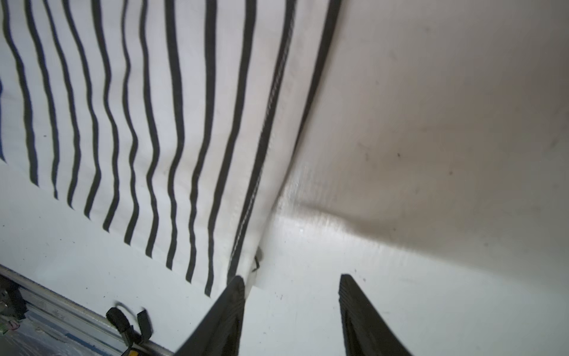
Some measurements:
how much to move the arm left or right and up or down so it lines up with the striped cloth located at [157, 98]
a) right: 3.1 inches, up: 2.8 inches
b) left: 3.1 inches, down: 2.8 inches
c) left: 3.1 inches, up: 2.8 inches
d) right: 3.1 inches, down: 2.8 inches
c) left: 3.1 inches, up: 2.8 inches

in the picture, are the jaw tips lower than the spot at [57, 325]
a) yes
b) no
b) no

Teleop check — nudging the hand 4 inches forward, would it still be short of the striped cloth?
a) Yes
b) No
b) No

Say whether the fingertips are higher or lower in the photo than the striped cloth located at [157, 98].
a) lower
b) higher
a) lower

